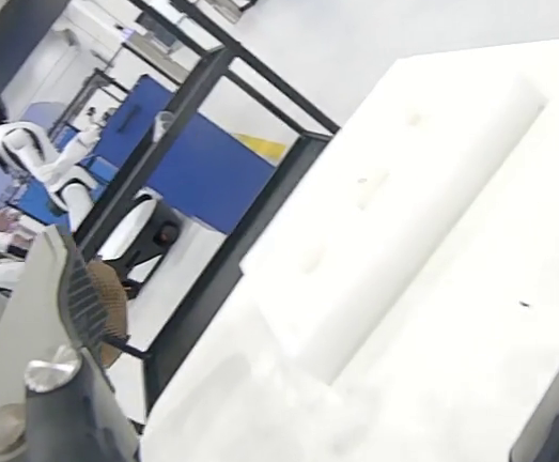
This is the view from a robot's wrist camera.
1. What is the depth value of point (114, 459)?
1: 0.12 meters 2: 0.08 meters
2
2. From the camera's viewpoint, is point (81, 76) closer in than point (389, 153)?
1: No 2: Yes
1
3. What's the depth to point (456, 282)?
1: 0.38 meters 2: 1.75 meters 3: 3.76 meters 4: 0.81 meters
1
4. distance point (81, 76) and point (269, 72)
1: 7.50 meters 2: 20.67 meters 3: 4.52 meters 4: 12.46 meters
3
